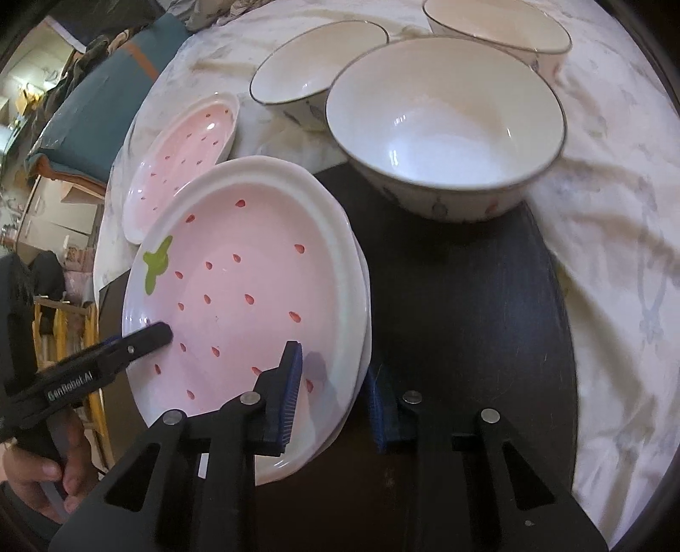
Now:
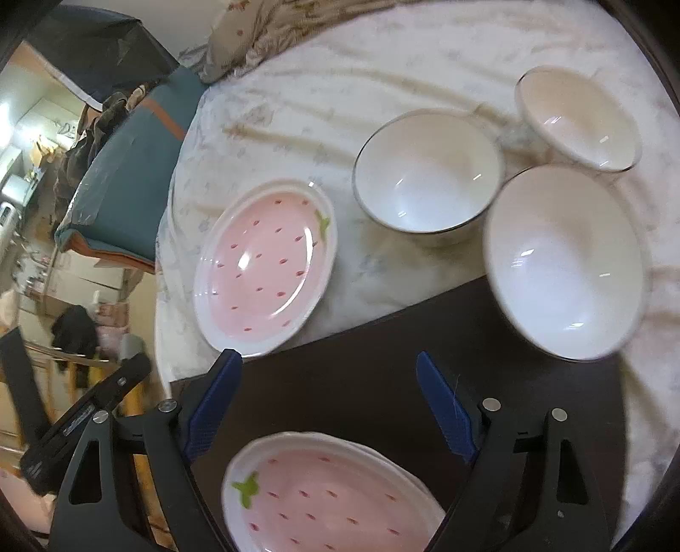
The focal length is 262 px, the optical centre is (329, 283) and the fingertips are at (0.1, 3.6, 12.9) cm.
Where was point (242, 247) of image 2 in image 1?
[173, 157]
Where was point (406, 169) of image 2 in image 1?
[312, 75]
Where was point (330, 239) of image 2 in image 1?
[229, 134]
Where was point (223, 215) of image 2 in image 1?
[163, 132]
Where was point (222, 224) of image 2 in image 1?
[161, 140]
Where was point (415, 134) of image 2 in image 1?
[322, 44]
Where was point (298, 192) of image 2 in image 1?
[223, 104]
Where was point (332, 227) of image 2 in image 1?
[234, 122]
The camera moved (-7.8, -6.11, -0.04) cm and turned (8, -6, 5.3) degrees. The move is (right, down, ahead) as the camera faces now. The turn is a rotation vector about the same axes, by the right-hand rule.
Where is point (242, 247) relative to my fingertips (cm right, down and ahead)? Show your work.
In image 1: (173, 157)
Lens distortion: too large to triangulate
Estimated depth ≈ 30.7 cm
Right of the camera ≈ -10.8 cm
Down from the camera ≈ -4.3 cm
Offset = (right, down, depth) - fingertips = (-10.8, -4.3, 30.7) - (0.1, 3.6, 12.9) = (-10.9, -7.9, 17.8) cm
Between the fingers? no
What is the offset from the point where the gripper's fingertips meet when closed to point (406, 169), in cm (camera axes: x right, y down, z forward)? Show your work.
In image 1: (312, 75)
Lens distortion: too large to triangulate
Estimated depth ≈ 20.9 cm
Right of the camera ≈ 6.8 cm
Down from the camera ≈ -10.0 cm
Offset = (right, down, depth) - fingertips = (6.8, -10.0, 20.9) - (0.1, 3.6, 12.9) = (6.7, -13.6, 8.0) cm
Between the fingers? no
